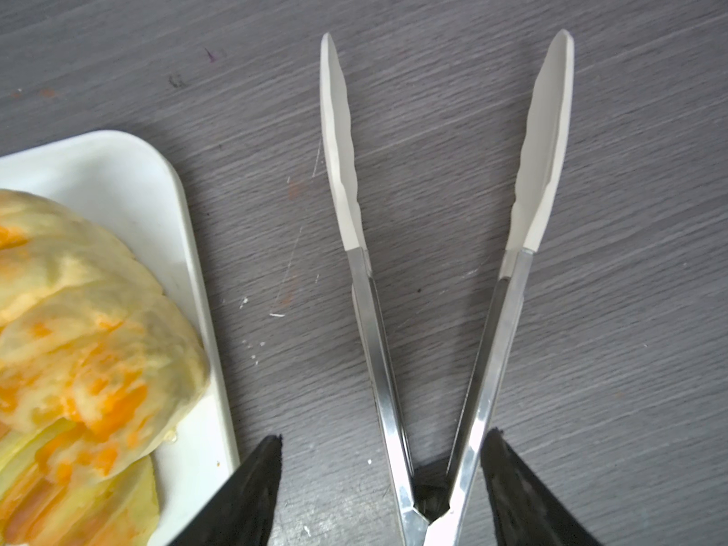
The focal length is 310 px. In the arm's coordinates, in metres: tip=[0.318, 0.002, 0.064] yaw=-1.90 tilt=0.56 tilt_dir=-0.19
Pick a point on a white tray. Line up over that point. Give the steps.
White tray: at (99, 171)
Spot straight below the gripper: (388, 409)
Offset right in the picture ≈ -0.146 m
Offset up in the picture ≈ 0.105 m
Picture right, in the arm's axes = (cos(yaw), sin(yaw)) = (cos(-1.90), sin(-1.90)) = (-0.323, -0.946)
Picture up, in the arm's axes = (-sin(yaw), cos(yaw)) = (0.946, -0.323)
Move = offset right * picture right + offset up * picture up = -0.146 * (-0.323, -0.946) + 0.105 * (0.946, -0.323) = (0.146, 0.104) m
New position = tip + move = (0.318, 0.002) + (0.146, 0.104) = (0.464, 0.106) m
Distance to move = sqrt(0.146^2 + 0.104^2) = 0.179 m
Lined up before moving (within 0.02 m)? 0.179 >= 0.02, so no
